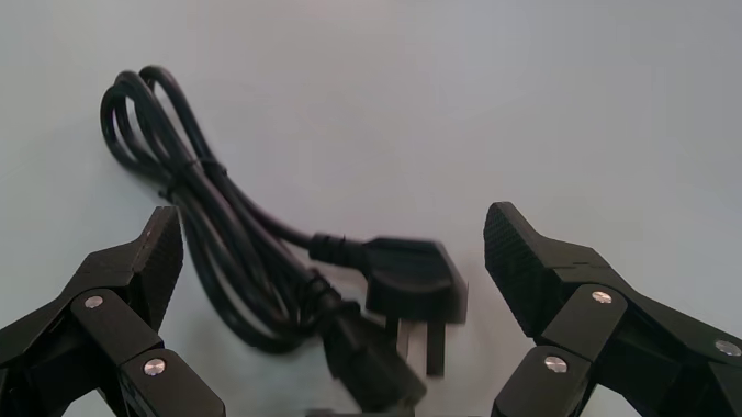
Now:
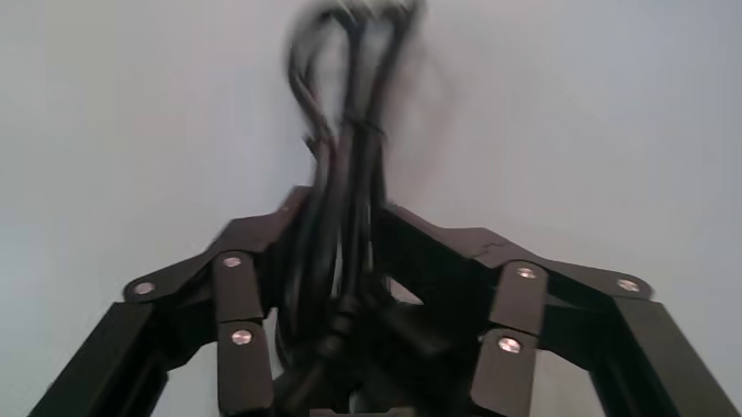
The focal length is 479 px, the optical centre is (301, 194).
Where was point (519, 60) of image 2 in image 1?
[312, 75]
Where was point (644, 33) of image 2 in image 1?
[401, 47]
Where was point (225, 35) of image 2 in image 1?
[65, 70]
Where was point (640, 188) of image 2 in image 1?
[396, 166]
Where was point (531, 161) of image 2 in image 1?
[321, 155]
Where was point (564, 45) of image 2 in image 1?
[345, 60]
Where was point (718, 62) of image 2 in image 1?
[448, 66]
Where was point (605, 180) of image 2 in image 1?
[373, 163]
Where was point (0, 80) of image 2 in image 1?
out of view
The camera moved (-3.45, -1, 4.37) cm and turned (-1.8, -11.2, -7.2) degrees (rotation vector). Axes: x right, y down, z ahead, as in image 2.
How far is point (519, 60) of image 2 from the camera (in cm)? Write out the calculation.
Match in image 1: (312, 75)
Lens distortion: small
Corrected for the turn = (312, 75) rotated by (1.8, 11.2, 7.2) degrees = (424, 64)
Parallax in x = 424 - 519 = -95 px
Pixels from centre = 424 - 301 = 123 px
Depth = (focal length · move right - pixels from centre · move ahead) / parallax = (479 · (-3.45) - 123 · 4.37) / (-95) = (-1652.55 - 537.51) / (-95) = -2190.06 / (-95) = 23.1 cm
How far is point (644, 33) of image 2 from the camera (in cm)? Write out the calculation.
Match in image 1: (401, 47)
Lens distortion: small
Corrected for the turn = (401, 47) rotated by (1.8, 11.2, 7.2) degrees = (526, 41)
Parallax in x = 526 - 644 = -118 px
Pixels from centre = 526 - 301 = 225 px
Depth = (focal length · move right - pixels from centre · move ahead) / parallax = (479 · (-3.45) - 225 · 4.37) / (-118) = (-1652.55 - 983.25) / (-118) = -2635.8 / (-118) = 22.3 cm
